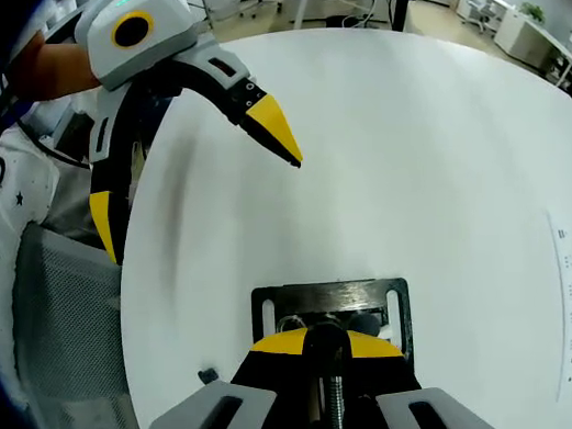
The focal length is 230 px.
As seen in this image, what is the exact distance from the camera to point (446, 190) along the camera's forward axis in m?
0.208

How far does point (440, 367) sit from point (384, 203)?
173 mm

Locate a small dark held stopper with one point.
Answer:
(326, 335)

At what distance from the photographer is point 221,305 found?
20.3 cm

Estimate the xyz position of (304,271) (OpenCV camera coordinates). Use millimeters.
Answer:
(16, 51, 202)

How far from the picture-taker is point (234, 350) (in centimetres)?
18.5

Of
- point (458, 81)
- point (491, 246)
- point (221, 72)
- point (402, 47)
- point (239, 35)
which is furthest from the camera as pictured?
point (239, 35)

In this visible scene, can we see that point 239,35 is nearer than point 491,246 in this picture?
No

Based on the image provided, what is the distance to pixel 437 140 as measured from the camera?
23.3 cm

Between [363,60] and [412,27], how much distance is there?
93.98 inches

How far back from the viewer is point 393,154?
0.234 m

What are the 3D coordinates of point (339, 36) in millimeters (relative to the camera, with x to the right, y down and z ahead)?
(93, -360, 361)

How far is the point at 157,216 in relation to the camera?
25.5 cm

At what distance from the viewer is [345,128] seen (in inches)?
10.13

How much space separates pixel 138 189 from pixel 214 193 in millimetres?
132

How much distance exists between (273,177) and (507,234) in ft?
0.909

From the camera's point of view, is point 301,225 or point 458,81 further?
point 458,81

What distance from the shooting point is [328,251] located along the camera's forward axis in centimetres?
20.6
